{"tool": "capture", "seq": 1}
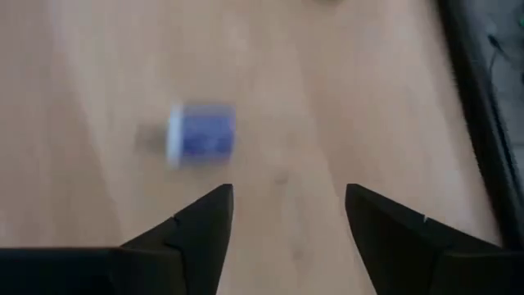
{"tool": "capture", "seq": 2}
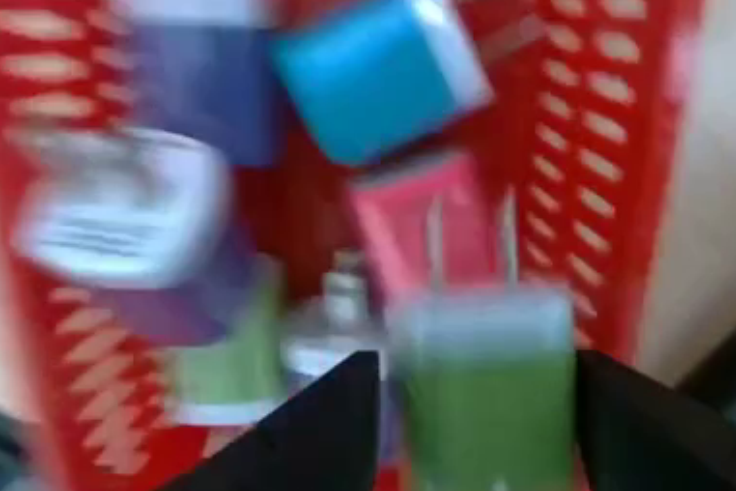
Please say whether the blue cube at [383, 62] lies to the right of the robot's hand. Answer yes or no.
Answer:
no
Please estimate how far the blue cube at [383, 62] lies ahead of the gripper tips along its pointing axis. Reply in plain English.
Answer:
2.9 centimetres from the fingertips.
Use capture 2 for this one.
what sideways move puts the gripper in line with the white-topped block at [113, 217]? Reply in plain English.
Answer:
6.3 centimetres left, approximately.
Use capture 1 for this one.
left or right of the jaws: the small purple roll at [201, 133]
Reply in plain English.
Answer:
Left, I think.
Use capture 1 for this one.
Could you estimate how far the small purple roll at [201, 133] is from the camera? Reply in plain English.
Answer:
The small purple roll at [201, 133] sits about 13.6 centimetres away.
